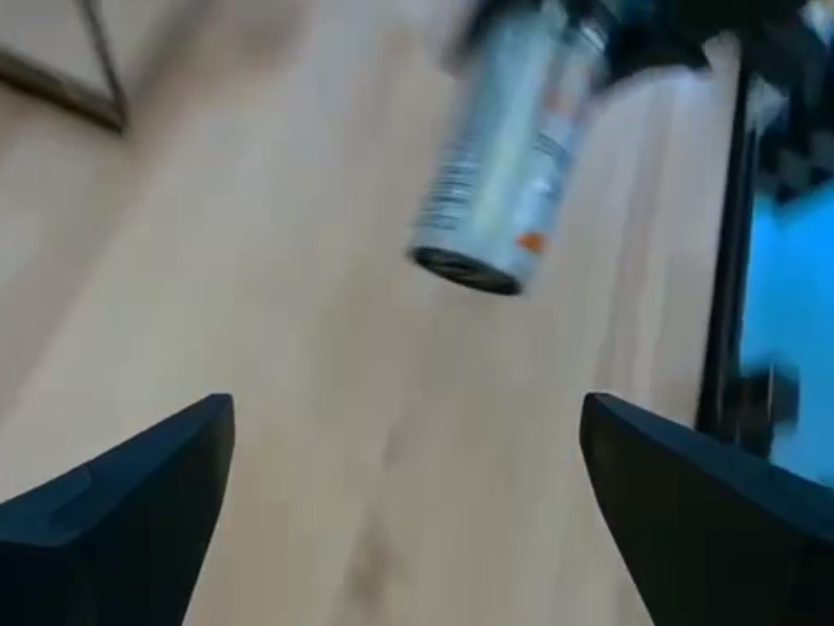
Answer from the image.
Q1. Fingertips to the tall can, what's the distance?
A1. ~0.186 m

